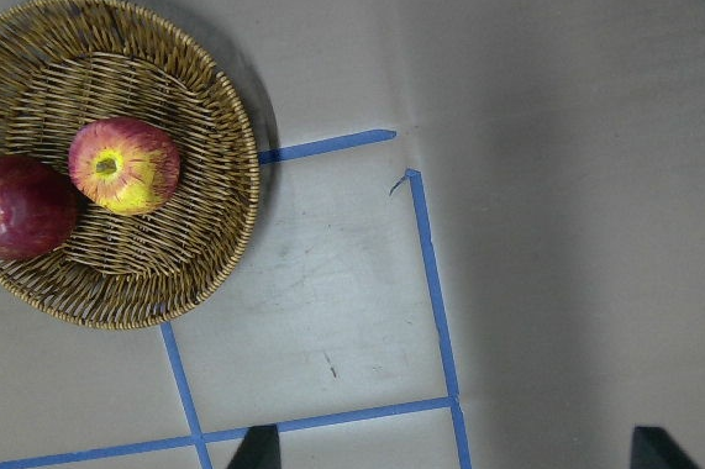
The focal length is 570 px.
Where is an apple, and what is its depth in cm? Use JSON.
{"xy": [125, 161], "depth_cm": 39.4}
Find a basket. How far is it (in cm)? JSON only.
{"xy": [84, 59], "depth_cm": 44.0}
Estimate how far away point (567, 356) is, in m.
0.486
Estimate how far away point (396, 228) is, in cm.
46.7
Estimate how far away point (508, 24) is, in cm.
42.9
